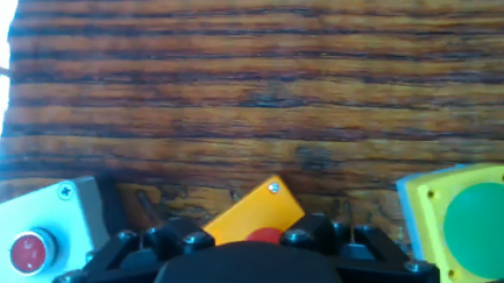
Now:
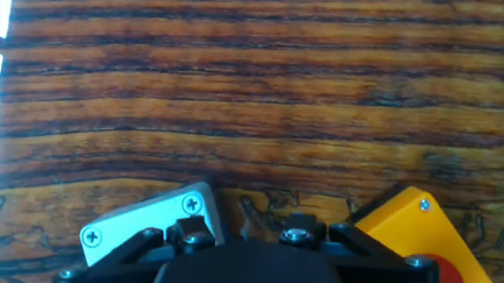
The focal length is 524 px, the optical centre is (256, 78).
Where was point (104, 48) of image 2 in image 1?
[16, 63]
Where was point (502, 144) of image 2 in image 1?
[365, 138]
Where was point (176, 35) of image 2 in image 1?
[80, 50]
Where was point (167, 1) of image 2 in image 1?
[72, 21]
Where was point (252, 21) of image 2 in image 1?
[146, 36]
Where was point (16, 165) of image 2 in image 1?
out of view
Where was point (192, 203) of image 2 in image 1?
[66, 190]
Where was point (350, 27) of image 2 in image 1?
[232, 39]
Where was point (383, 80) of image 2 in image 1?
[261, 85]
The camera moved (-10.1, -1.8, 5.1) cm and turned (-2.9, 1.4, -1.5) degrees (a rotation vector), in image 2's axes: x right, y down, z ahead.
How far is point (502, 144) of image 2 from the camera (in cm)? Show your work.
In image 1: (365, 138)
Lens distortion: small
With the camera's turn undone = (365, 138) rotated by (2.9, -1.4, 1.5) degrees = (350, 114)
Disparity in x = 350 - 502 = -152 px
Pixels from centre = 350 - 256 = 94 px
Depth = (focal length × move right - pixels from centre × move ahead) / disparity = (524 × (-10.1) - 94 × 5.1) / (-152) = (-5292.4 - 479.4) / (-152) = -5771.8 / (-152) = 38.0 cm
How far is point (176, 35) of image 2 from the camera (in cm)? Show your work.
In image 1: (80, 50)
Lens distortion: small
With the camera's turn undone = (80, 50) rotated by (2.9, -1.4, 1.5) degrees = (66, 18)
Disparity in x = 66 - 176 = -110 px
Pixels from centre = 66 - 256 = -190 px
Depth = (focal length × move right - pixels from centre × move ahead) / disparity = (524 × (-10.1) - (-190) × 5.1) / (-110) = (-5292.4 - (-969)) / (-110) = -4323.4 / (-110) = 39.3 cm
